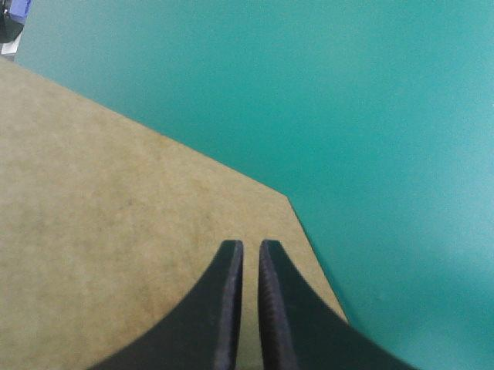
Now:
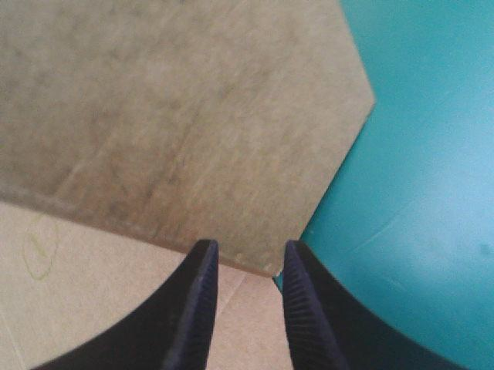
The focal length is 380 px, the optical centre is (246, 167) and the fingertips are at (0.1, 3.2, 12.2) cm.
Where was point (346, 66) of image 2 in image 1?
[247, 187]
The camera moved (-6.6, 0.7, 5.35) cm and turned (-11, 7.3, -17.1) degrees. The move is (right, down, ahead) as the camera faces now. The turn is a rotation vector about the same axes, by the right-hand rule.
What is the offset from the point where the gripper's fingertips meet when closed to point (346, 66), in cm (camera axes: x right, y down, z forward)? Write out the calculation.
Same point in image 1: (247, 187)
Lens distortion: small
Corrected for the turn = (247, 187) rotated by (11, -7.3, 17.1) degrees = (204, 107)
Shift in x = 204 - 346 = -142 px
Pixels from centre = 204 - 246 = -42 px
Depth = (focal length * move right - pixels from centre * move ahead) / shift = (380 * (-6.6) - (-42) * 5.35) / (-142) = (-2508 - (-224.7)) / (-142) = -2283.3 / (-142) = 16.1 cm
Right of the camera = (x - centre x) * depth / focal length = (346 - 246) * 16.1 / 380 = 4.2 cm
Down from the camera = (y - centre y) * depth / focal length = (66 - 167) * 16.1 / 380 = -4.3 cm
Offset = (right, down, depth) - fingertips = (4.2, -4.3, 16.1) - (0.1, 3.2, 12.2) = (4.1, -7.5, 3.9) cm
Between the fingers? no
